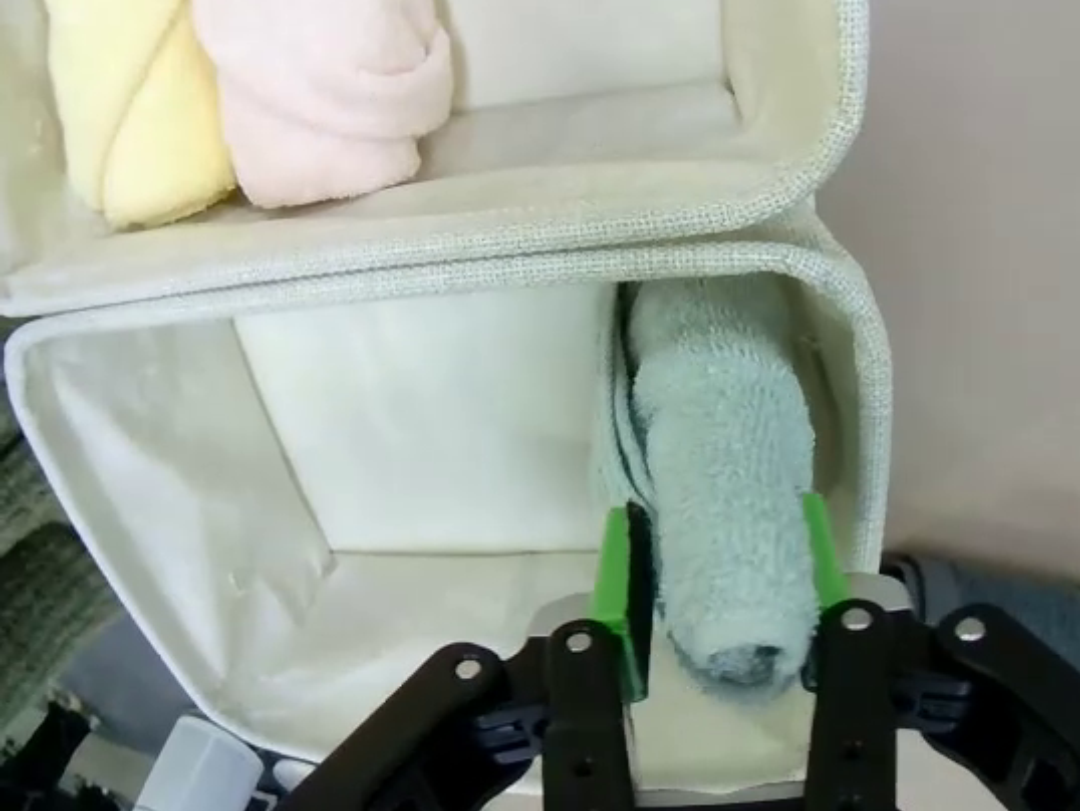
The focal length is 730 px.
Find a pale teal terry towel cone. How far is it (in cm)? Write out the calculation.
Pixel: (715, 418)
Edges: (647, 502), (811, 471)
Apparent size = √((811 − 647)² + (502 − 471)²) = 167 px
True size ≈ 3.3 cm
Depth = focal length × true size ÷ apparent size = 730 × 3.3 ÷ 167 = 14.4 cm
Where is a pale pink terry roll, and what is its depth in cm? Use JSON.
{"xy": [318, 27], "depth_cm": 18.7}
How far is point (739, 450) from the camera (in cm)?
13.6
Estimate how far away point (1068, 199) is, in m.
0.268
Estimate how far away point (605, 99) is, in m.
0.258
